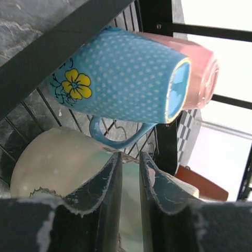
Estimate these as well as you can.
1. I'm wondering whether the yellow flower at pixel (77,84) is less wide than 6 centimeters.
yes
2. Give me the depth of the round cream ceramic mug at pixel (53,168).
17.7 centimeters from the camera.
